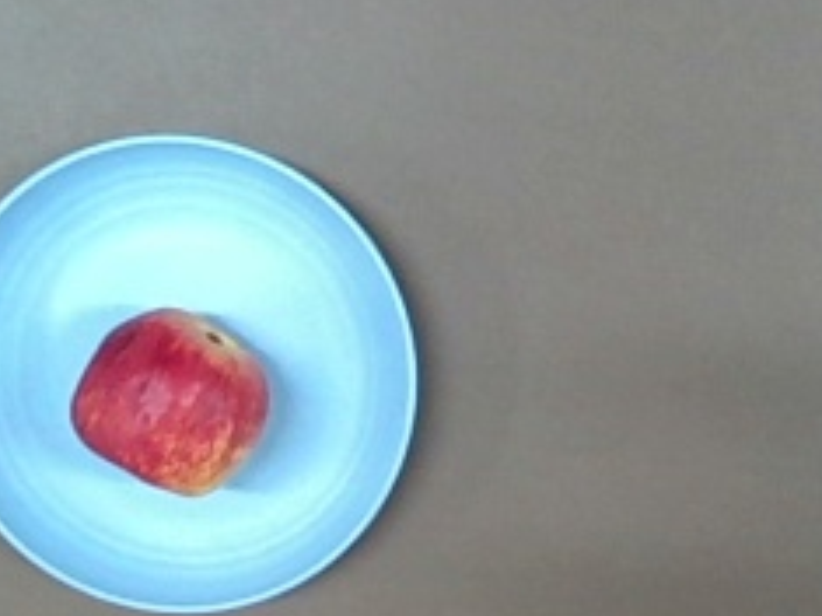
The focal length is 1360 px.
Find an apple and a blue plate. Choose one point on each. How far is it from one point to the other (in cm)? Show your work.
Apple: at (169, 397), depth ≈ 51.2 cm
Blue plate: at (124, 229), depth ≈ 56.3 cm
Difference in the image plane ≈ 8.0 cm
Depth difference = 56.3 - 51.2 = 5.1 cm
Distance = √(difference in the image plane² + depth difference²) = √(8.0² + 5.1²) = 9.5 cm
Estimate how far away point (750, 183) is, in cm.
57.2
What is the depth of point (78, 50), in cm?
55.6
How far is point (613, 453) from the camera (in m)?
0.595
